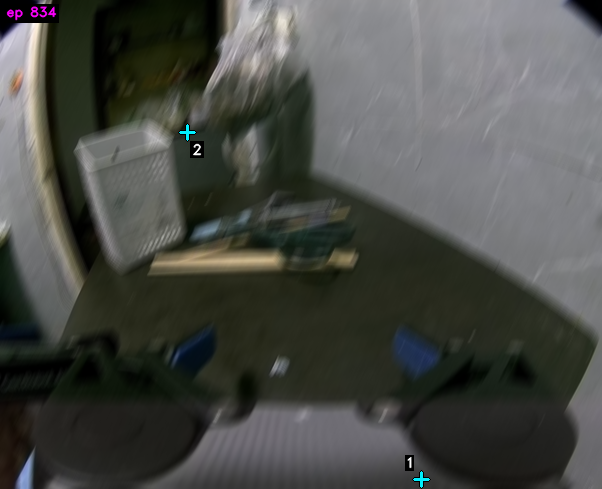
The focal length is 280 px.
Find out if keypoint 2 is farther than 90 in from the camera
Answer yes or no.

no

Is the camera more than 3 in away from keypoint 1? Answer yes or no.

no

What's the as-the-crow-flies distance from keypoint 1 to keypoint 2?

roughly 50.7 in

